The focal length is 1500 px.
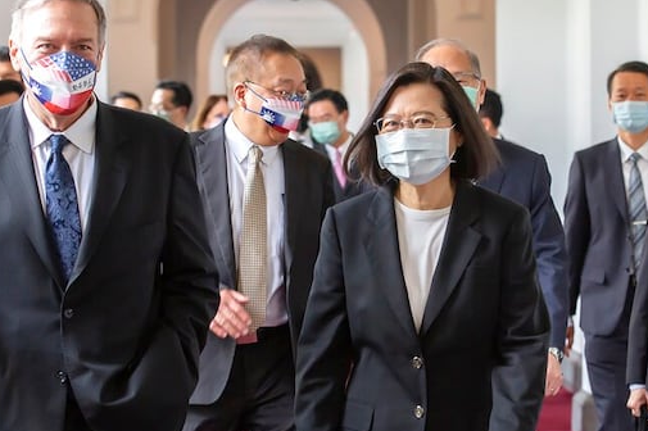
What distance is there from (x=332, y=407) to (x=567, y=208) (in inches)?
130

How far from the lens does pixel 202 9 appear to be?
20.1 m

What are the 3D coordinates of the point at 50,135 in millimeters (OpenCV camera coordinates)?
(-622, -182, 3408)

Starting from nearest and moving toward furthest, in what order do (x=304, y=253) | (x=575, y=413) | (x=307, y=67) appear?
(x=304, y=253), (x=307, y=67), (x=575, y=413)

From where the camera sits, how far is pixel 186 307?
3448 mm

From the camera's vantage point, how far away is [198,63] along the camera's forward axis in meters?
22.2

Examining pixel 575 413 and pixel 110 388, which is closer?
pixel 110 388

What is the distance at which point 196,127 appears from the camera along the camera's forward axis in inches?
431

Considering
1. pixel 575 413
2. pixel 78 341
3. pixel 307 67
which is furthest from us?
pixel 575 413

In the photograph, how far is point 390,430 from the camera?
337 cm

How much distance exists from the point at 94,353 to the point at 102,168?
41cm

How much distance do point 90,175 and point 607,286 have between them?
10.9ft

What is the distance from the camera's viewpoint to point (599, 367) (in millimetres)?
6188

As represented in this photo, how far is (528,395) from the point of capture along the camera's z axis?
3367mm

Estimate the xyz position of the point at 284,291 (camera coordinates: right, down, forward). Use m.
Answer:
(-0.12, 0.24, 4.69)

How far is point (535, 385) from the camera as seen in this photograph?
338 cm

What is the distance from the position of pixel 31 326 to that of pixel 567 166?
6.59 metres

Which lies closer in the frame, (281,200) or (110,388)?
(110,388)

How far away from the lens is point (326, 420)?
3.41m

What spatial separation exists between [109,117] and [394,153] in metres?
0.67

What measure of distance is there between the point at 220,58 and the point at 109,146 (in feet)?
105

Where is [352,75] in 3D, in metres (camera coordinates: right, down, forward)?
(0.68, -3.38, 36.00)

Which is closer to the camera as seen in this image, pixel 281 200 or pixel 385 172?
pixel 385 172
